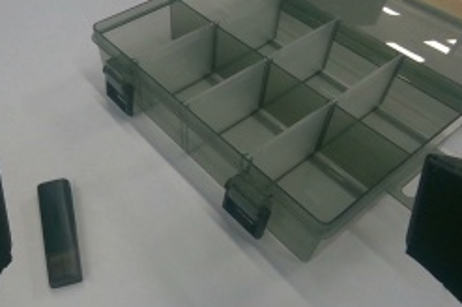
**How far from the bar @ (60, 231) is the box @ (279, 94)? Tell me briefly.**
0.151 m

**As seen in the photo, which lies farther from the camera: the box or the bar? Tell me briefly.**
I think the box.

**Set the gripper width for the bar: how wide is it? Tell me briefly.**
0.016 m wide.

